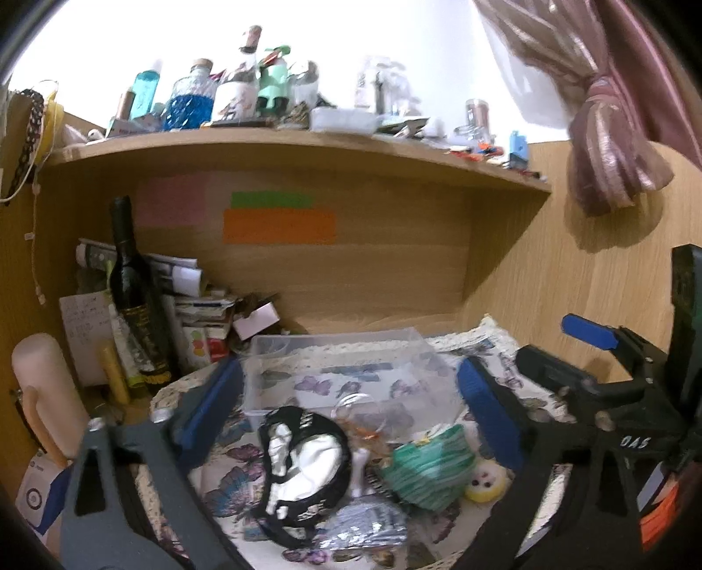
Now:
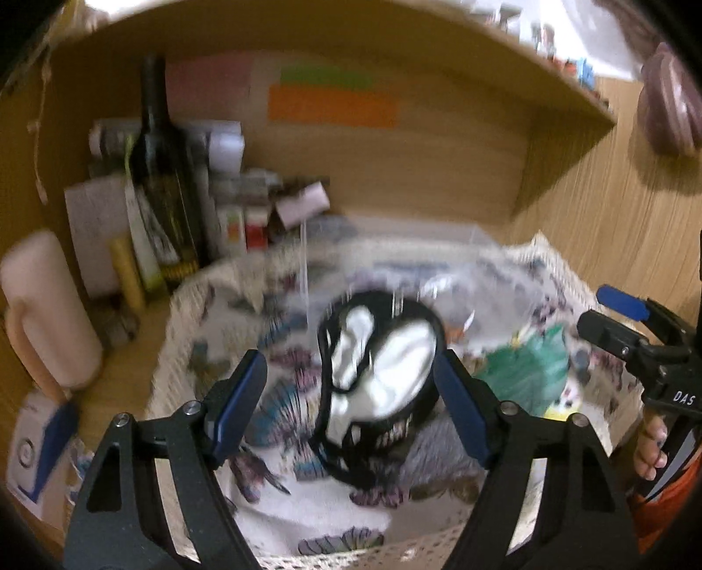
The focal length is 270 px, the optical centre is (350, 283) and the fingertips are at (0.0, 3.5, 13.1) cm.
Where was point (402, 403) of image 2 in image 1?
[317, 491]
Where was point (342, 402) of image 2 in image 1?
[280, 488]
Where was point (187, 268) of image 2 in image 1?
[161, 376]
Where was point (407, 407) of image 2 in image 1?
[318, 494]
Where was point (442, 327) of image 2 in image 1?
[344, 436]
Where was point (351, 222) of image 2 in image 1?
[301, 332]
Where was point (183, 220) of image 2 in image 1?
[154, 340]
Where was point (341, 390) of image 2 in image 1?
[279, 479]
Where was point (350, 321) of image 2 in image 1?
[277, 431]
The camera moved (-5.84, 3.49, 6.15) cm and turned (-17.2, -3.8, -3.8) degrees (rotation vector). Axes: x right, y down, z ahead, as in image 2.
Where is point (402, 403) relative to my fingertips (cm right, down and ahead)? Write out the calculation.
Same point in image 1: (317, 491)
Lens distortion: too large to triangulate
Depth by eye: about 16.0 cm
Right of the camera: about 3.3 cm
Down from the camera: about 7.7 cm
Offset = (right, down, depth) - fingertips = (3.3, 7.7, 16.0) - (0.0, 3.5, 13.1) = (3.3, 4.2, 2.9) cm
Between the fingers? no
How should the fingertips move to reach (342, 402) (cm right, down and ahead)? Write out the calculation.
Same point in image 1: (280, 488)
Lens distortion: too large to triangulate
Depth by eye: about 19.4 cm
Right of the camera: about -0.7 cm
Down from the camera: about 9.2 cm
Offset = (right, down, depth) - fingertips = (-0.7, 9.2, 19.4) - (0.0, 3.5, 13.1) = (-0.7, 5.7, 6.3) cm
Between the fingers? no
